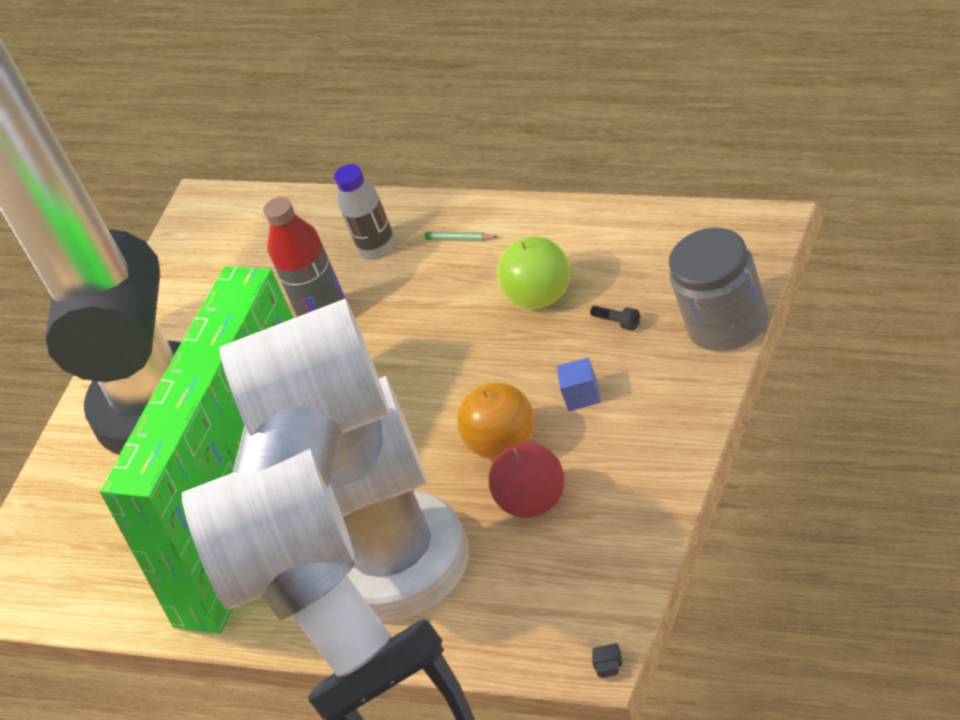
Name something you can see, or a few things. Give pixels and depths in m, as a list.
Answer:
- bottle (300, 259): 3.281 m
- pen (458, 236): 3.396 m

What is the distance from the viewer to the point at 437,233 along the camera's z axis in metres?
3.406

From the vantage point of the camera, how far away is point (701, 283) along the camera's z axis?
10.190ft

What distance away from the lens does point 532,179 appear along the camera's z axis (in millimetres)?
4786

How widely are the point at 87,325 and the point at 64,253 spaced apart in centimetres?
8.5

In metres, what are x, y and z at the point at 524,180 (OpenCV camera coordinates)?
(0.067, -0.272, 4.790)

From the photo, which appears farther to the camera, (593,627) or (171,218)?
(171,218)

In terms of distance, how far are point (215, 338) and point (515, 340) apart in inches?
13.71

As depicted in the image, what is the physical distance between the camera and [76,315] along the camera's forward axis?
317.2 cm

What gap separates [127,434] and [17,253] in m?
1.781

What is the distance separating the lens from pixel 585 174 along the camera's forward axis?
15.618 ft

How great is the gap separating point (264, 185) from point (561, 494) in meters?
0.672

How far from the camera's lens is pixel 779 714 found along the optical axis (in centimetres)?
394.5

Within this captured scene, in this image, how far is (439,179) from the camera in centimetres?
484.7

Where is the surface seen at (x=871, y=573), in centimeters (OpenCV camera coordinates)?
(50.3, 27.4, 406.3)

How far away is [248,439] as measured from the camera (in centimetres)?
272.9

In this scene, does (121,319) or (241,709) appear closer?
(121,319)
